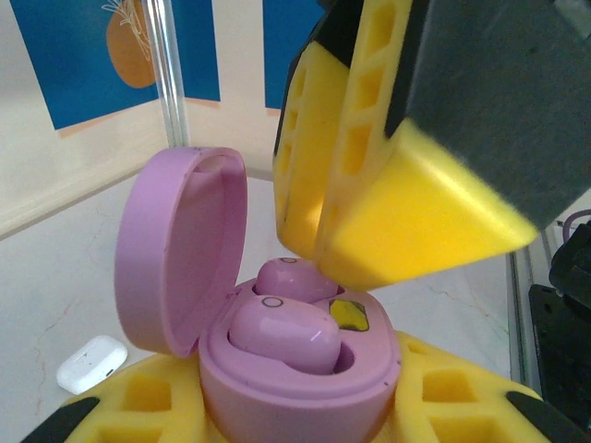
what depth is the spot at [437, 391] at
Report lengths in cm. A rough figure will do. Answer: Roughly 7 cm.
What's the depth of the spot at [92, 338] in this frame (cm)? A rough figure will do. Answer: Looks like 40 cm.
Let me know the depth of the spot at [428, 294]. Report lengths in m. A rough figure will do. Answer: 0.46 m or so.
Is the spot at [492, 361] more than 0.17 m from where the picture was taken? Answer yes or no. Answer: yes
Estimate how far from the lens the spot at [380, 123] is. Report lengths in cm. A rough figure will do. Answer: It's 6 cm away.
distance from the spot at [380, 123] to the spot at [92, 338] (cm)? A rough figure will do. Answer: Estimated: 44 cm.
